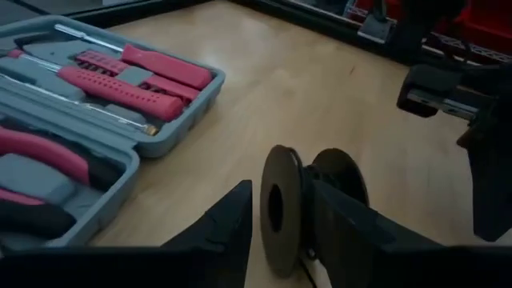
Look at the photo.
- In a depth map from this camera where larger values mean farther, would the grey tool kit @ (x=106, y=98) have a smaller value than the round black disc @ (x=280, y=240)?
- no
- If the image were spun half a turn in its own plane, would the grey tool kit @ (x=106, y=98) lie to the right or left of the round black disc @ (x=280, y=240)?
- right
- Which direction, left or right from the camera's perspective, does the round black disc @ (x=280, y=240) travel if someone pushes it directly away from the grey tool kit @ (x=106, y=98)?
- right
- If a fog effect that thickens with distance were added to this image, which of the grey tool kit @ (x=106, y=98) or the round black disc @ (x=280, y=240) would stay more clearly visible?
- the round black disc
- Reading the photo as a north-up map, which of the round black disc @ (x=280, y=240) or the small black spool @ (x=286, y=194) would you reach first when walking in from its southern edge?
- the round black disc
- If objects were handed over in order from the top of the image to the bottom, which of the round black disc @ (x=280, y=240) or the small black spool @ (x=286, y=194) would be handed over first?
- the small black spool
